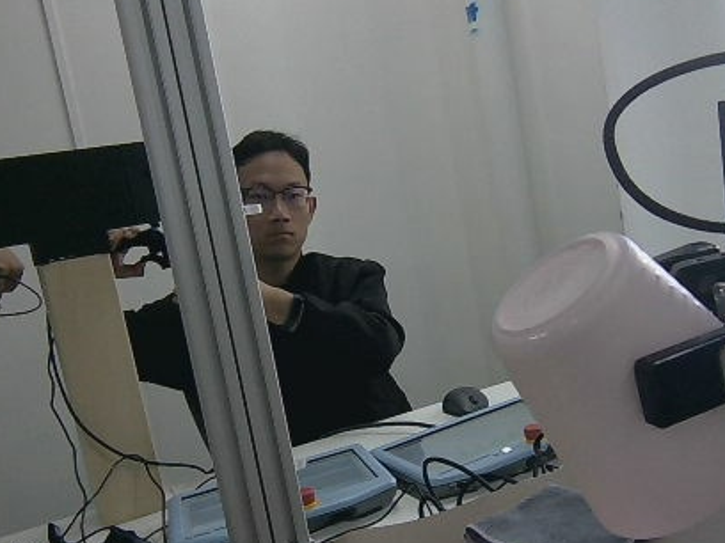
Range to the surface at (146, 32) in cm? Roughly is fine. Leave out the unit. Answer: 64
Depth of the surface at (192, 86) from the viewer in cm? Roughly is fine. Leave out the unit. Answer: 66
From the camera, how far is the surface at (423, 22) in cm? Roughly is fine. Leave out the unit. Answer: 277
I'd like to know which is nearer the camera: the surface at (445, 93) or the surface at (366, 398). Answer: surface at (366, 398)
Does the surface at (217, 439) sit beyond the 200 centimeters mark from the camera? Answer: No.
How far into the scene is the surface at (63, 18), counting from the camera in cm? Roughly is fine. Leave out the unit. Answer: 242
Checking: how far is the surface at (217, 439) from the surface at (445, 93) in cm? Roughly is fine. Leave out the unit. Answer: 231
